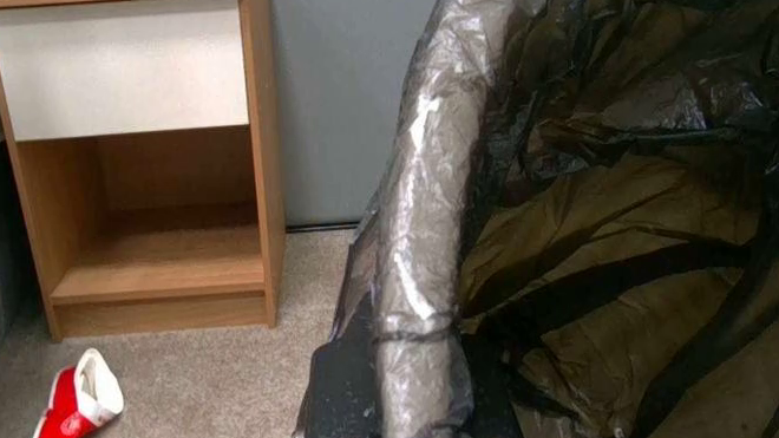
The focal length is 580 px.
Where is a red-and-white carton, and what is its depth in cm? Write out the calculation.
Position in the image: (76, 405)
Edges: (52, 385), (89, 436)
Span in pixels = √((89 - 52)² + (436 - 385)²) = 63 px
True span ≈ 9.7 cm
Depth = focal length × true span / span in pixels = 580 × 9.7 / 63 = 89.3 cm
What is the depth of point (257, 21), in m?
0.93
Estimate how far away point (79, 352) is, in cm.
97.3
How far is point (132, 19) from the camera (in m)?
0.81
